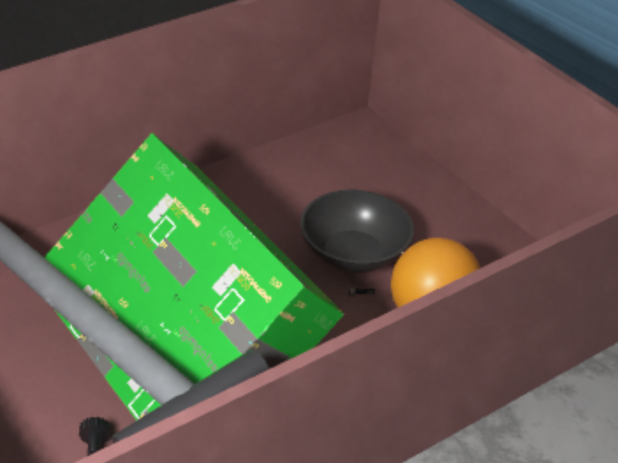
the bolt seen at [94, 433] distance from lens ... 810 millimetres
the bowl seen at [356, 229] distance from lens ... 1026 millimetres
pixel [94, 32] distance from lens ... 2855 millimetres
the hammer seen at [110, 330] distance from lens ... 775 millimetres
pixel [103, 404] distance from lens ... 854 millimetres
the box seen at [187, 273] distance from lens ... 809 millimetres
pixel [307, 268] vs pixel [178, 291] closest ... Pixel [178, 291]
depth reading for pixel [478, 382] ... 830 millimetres
